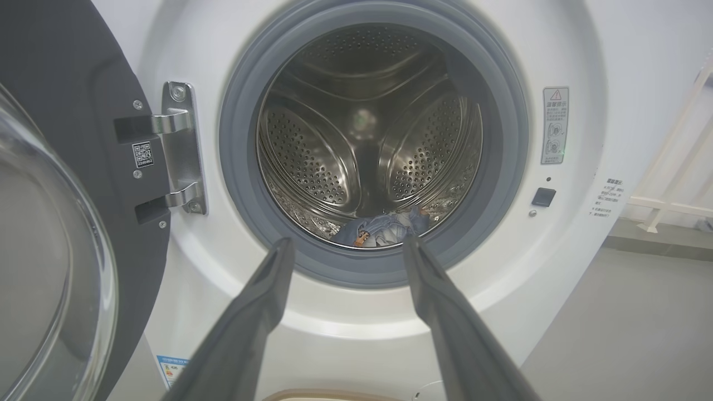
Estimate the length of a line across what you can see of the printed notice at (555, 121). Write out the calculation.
True size ≈ 7.8 cm
Edge pixels: (554, 163), (556, 87)
Apparent size = √((556 − 554)² + (163 − 87)²) = 76 px
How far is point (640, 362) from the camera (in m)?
0.631
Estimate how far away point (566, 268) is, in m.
0.332
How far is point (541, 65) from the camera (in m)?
0.242
